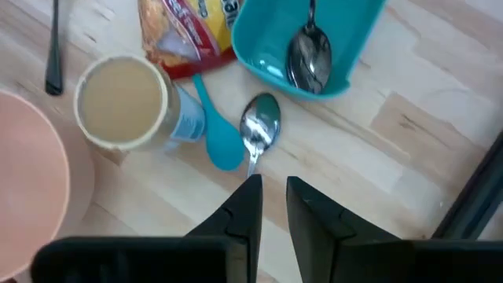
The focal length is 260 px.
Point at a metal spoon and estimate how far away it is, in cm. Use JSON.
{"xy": [261, 118], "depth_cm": 25.5}
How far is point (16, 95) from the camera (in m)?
0.192
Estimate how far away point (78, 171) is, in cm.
20.2
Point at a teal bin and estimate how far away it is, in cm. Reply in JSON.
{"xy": [271, 19], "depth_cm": 25.8}
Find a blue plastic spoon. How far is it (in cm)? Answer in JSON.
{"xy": [224, 141], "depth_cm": 25.5}
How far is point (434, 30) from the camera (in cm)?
25.6
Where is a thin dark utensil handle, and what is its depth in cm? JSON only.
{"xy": [53, 71], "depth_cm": 26.8}
